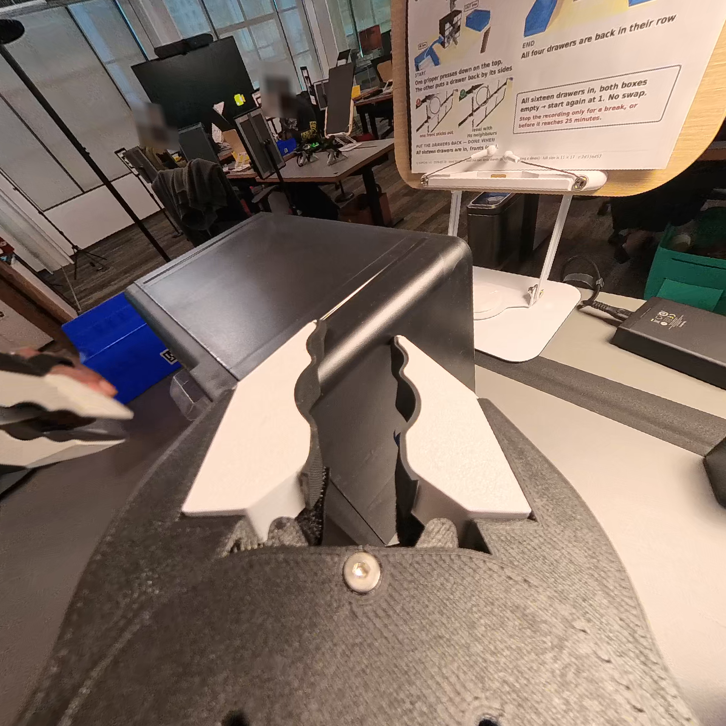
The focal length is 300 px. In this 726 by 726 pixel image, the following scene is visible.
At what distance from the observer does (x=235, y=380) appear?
146mm

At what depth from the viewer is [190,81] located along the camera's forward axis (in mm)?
4732

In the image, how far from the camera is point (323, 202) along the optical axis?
10.244ft

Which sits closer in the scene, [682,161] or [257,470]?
[257,470]

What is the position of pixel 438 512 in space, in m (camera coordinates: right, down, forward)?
(0.017, 0.034, 0.068)

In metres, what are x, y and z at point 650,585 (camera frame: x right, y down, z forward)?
(0.200, 0.155, 0.212)

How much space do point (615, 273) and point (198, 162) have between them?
2.373m

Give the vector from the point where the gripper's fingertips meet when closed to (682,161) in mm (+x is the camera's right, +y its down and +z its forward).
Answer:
(266, -152, 100)

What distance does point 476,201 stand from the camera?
1.835 metres

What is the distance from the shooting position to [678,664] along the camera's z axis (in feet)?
0.611

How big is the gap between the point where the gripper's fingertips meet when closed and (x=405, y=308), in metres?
0.028

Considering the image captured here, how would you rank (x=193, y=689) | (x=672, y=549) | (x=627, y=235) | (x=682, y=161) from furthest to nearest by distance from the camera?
(x=627, y=235)
(x=682, y=161)
(x=672, y=549)
(x=193, y=689)

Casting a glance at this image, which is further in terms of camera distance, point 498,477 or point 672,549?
point 672,549

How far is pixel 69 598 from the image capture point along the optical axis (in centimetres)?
31.9

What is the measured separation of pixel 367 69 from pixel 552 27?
6262 millimetres

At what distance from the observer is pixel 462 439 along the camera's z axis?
0.081 metres

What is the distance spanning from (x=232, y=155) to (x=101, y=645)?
4.608 m

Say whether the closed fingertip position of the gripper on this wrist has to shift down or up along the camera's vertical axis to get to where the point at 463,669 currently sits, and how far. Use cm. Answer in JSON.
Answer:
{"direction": "down", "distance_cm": 5.6}

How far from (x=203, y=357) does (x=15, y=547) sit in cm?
47.3

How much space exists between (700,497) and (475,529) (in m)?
0.304

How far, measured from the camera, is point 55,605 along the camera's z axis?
31.7 cm

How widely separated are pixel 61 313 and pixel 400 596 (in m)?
3.223

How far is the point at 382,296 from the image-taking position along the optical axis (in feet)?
0.526

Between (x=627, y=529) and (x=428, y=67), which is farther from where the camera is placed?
(x=428, y=67)

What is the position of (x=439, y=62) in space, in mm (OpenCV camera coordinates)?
(87, -341, 346)

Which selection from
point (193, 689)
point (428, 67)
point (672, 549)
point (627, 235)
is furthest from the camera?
point (627, 235)

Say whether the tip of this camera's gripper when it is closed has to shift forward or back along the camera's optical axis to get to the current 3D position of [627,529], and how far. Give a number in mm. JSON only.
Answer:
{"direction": "forward", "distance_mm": 83}
